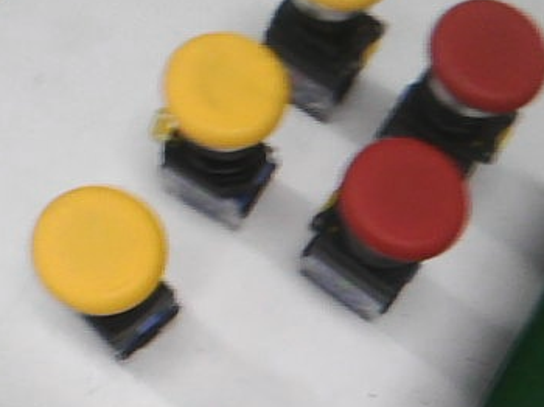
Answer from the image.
Input: If the red button near [490, 56] were mistakenly moved to exactly where the yellow button near [100, 241] is, would it shift to the left or right?
Output: left
Input: Where should a robot be, left or right of the red button near [490, 56], to pull it away from the side edge of the picture it's nearest?
Output: left
Input: Sliding a ruler held flat across the picture from its bottom edge upward, which of the red button near [490, 56] or the yellow button near [100, 241] does the ruler reach first?
Output: the yellow button
Input: Suppose the yellow button near [100, 241] gets nudged to the right in the picture; would it end up more centred?
Output: yes
